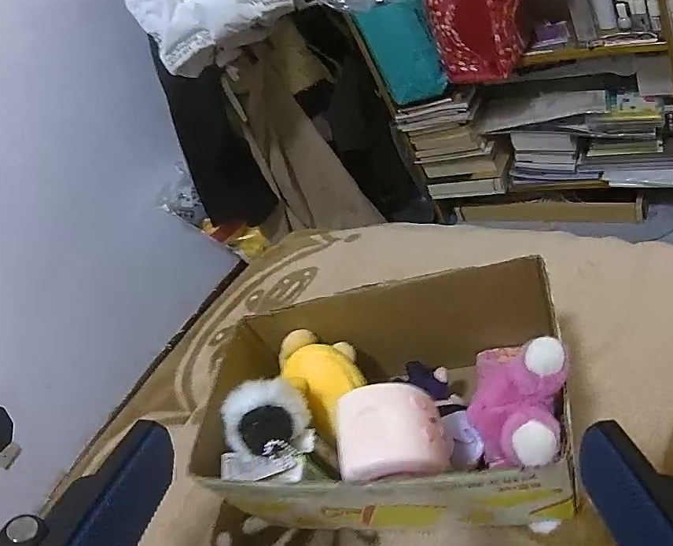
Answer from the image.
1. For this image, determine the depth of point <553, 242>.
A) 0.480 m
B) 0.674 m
A) 0.480 m
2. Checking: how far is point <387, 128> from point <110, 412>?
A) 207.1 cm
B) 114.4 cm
B) 114.4 cm
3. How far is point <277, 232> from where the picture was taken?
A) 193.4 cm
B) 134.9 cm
B) 134.9 cm
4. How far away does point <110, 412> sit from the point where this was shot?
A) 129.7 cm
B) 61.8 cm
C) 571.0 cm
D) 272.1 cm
A) 129.7 cm
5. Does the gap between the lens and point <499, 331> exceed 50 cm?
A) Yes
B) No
B) No
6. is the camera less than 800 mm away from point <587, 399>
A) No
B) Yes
B) Yes
